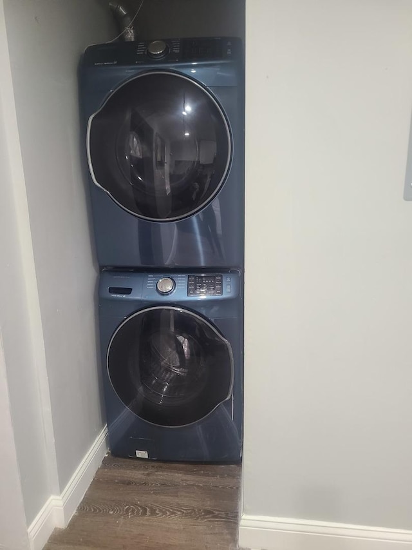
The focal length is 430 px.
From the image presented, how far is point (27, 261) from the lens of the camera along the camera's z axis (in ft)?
4.29

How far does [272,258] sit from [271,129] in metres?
0.34

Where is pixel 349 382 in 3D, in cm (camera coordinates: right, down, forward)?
(42, 31, 126)

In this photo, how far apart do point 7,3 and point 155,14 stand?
95cm

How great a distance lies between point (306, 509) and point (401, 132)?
1158mm

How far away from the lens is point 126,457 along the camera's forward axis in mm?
1852

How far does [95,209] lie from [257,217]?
698 millimetres

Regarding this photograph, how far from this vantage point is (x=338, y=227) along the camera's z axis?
1.17 meters

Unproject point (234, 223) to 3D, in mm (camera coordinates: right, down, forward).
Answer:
(103, -185, 1553)

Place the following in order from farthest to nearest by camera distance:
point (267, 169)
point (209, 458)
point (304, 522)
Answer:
1. point (209, 458)
2. point (304, 522)
3. point (267, 169)

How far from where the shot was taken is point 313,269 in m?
1.20

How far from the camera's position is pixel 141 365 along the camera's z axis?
5.60 ft

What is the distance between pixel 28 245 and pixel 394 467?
4.25 ft

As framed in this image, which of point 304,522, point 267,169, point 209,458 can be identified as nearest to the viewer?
point 267,169

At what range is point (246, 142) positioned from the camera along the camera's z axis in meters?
1.13

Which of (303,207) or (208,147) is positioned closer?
(303,207)

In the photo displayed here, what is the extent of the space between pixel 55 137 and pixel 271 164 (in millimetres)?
750

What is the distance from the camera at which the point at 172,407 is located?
5.63 ft

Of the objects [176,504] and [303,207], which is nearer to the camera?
[303,207]

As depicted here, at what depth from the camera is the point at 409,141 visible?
109 centimetres

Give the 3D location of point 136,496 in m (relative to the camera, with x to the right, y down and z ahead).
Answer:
(-0.27, 0.85, 1.66)

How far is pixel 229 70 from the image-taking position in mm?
1423

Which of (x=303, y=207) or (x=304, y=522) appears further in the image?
(x=304, y=522)
